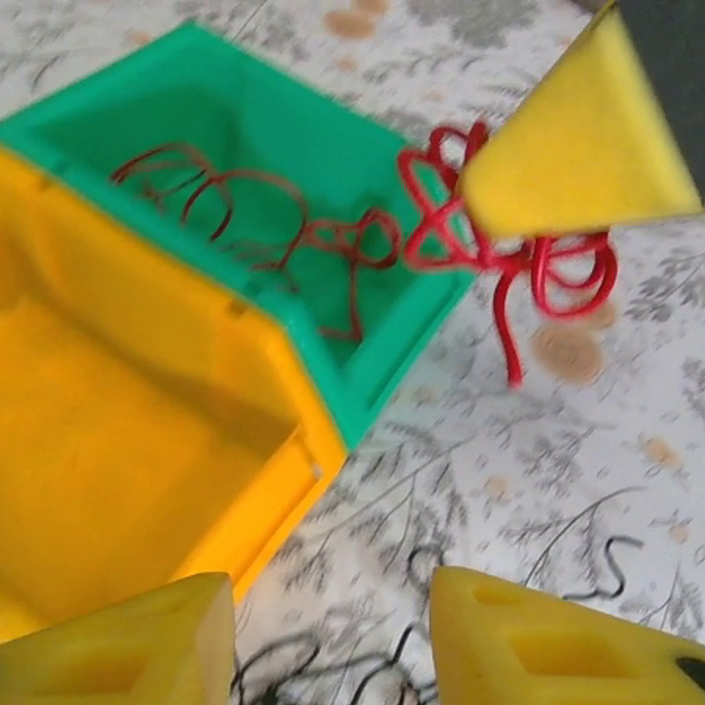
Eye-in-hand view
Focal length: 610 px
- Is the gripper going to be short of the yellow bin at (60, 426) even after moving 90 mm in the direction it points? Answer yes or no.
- yes
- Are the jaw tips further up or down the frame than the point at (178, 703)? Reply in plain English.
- In the frame, the jaw tips appear further up.
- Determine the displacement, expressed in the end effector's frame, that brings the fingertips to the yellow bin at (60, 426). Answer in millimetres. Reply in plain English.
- The fingertips will meet the yellow bin at (60, 426) after a gripper-frame move of 109 mm to the left, 57 mm down and 148 mm forward.
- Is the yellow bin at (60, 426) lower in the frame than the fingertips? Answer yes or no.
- No.
